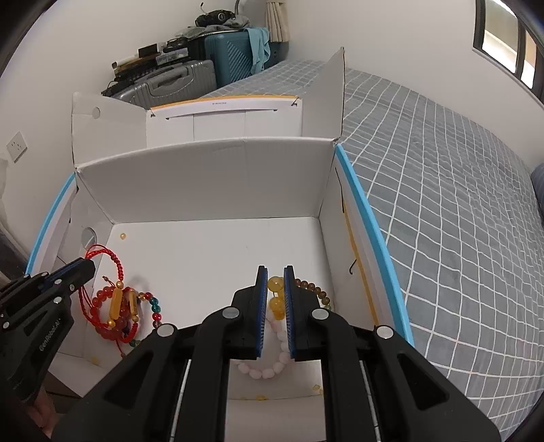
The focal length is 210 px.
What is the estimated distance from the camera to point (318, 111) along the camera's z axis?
26.9 cm

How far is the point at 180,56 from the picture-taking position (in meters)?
0.577

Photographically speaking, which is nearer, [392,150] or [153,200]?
[153,200]

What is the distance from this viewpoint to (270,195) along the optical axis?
0.816ft

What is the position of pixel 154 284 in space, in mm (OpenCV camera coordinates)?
(-150, 76, 216)

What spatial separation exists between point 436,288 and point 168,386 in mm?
304

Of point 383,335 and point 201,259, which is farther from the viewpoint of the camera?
point 201,259

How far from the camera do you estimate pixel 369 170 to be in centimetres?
37.2

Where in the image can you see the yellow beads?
(276, 296)

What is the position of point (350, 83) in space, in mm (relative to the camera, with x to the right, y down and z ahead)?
(315, -596, 721)

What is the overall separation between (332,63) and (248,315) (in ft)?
0.906

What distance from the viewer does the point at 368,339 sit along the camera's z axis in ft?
0.215

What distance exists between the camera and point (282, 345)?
0.183 metres

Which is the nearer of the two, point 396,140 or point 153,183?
point 153,183

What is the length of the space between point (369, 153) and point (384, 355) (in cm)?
45.1

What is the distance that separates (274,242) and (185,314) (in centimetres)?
13.8

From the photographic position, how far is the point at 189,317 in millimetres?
197

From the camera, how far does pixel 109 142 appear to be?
243mm
